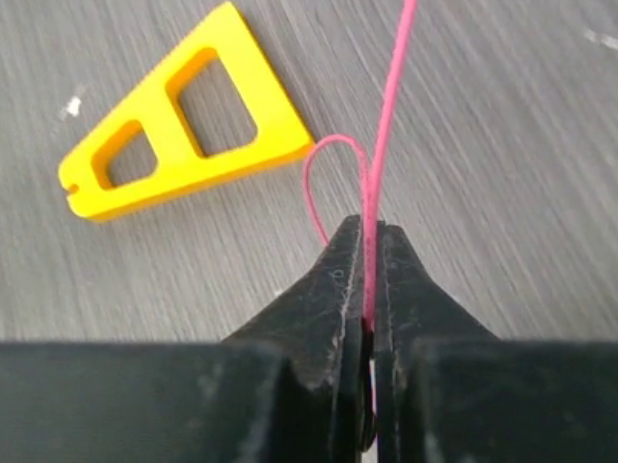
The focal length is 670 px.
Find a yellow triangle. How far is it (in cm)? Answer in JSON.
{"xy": [187, 172], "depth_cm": 33.2}
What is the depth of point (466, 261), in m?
0.308
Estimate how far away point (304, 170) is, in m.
0.336
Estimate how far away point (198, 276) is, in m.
0.331
